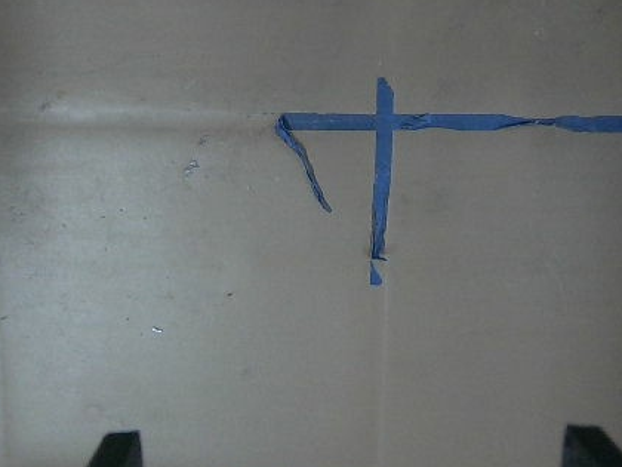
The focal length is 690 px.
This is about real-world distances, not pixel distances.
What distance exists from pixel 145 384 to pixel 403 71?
0.849ft

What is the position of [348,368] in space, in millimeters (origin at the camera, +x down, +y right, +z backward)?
(87, 24, -450)

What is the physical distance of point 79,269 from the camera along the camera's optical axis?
17.26 inches

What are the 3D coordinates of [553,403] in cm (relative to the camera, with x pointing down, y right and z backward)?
(10.9, 15.6, -45.3)

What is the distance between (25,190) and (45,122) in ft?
0.15

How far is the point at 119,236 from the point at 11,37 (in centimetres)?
13.7

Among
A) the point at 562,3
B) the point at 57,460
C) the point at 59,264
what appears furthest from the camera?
the point at 57,460

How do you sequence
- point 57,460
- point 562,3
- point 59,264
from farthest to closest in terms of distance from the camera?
point 57,460 → point 59,264 → point 562,3

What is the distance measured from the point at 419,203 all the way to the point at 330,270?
0.07 meters

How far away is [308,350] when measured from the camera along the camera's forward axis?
17.64 inches

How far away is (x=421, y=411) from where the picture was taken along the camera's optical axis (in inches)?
17.94

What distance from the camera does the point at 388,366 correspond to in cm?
44.9

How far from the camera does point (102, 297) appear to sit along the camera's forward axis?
44.2 centimetres

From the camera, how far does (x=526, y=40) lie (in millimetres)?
405

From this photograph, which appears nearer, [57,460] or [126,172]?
[126,172]

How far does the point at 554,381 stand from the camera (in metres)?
0.45

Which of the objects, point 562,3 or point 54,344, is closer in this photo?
point 562,3

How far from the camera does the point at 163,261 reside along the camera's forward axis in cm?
43.7

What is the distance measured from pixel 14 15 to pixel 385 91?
22.9 centimetres

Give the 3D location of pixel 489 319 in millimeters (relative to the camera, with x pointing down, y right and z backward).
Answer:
(54, 113, -442)

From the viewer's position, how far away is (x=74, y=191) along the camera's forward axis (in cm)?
42.8

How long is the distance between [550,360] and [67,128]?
0.34 metres
